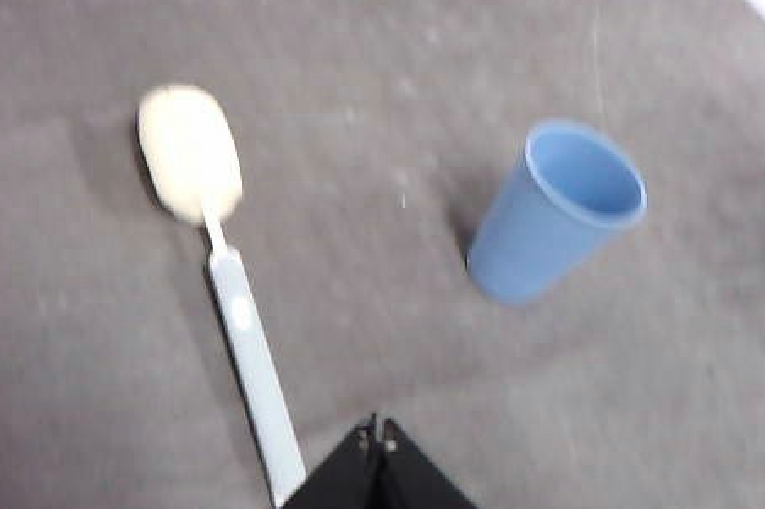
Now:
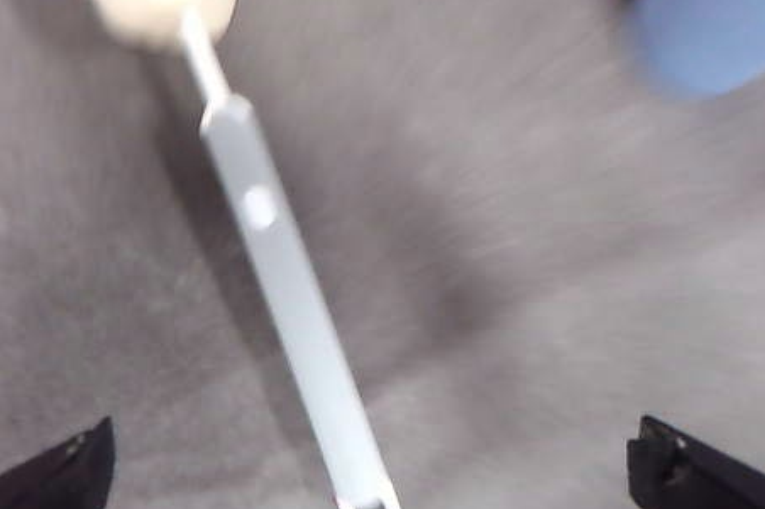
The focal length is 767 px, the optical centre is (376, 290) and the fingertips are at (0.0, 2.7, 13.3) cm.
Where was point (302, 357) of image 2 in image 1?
[260, 403]
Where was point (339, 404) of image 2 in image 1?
[281, 433]
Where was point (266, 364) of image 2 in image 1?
[230, 415]
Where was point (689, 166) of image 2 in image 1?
[500, 336]
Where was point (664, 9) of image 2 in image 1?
[485, 245]
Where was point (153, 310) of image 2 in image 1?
[159, 372]
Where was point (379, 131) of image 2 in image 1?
[314, 290]
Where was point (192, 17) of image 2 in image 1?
[209, 206]
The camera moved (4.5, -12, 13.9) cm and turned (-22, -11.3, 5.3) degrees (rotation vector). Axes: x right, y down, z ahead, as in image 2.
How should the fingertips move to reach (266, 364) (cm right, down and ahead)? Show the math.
Same point in image 1: (230, 415)
Lens distortion: small
With the camera's turn undone = (230, 415) rotated by (22, 11.3, -5.3) degrees = (382, 122)
Disparity in y = 122 - 364 = -242 px
Pixels from centre = 122 - 290 = -168 px
Depth = (focal length * move down - pixels from centre * move ahead) / disparity = (767 * (-12) - (-168) * 13.9) / (-242) = (-9204 - (-2335.2)) / (-242) = -6868.8 / (-242) = 28.4 cm
Right of the camera = (x - centre x) * depth / focal length = (266 - 376) * 28.4 / 767 = -4.1 cm
Down from the camera = (y - centre y) * depth / focal length = (364 - 290) * 28.4 / 767 = 2.7 cm
From the fingertips = (right, down, depth) - fingertips = (-4.1, 2.7, 28.4) - (0.0, 2.7, 13.3) = (-4.1, 0.0, 15.1) cm
Between the fingers? no
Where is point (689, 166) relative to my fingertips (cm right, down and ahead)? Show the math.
Same point in image 1: (500, 336)
Lens distortion: small
With the camera's turn undone = (500, 336) rotated by (22, 11.3, -5.3) degrees = (666, 4)
Disparity in y = 4 - 166 = -162 px
Pixels from centre = 4 - 290 = -286 px
Depth = (focal length * move down - pixels from centre * move ahead) / disparity = (767 * (-12) - (-286) * 13.9) / (-162) = (-9204 - (-3975.4)) / (-162) = -5228.6 / (-162) = 32.3 cm
Right of the camera = (x - centre x) * depth / focal length = (689 - 376) * 32.3 / 767 = 13.2 cm
Down from the camera = (y - centre y) * depth / focal length = (166 - 290) * 32.3 / 767 = -5.2 cm
From the fingertips = (right, down, depth) - fingertips = (13.2, -5.2, 32.3) - (0.0, 2.7, 13.3) = (13.2, -7.9, 19.0) cm
Between the fingers? no
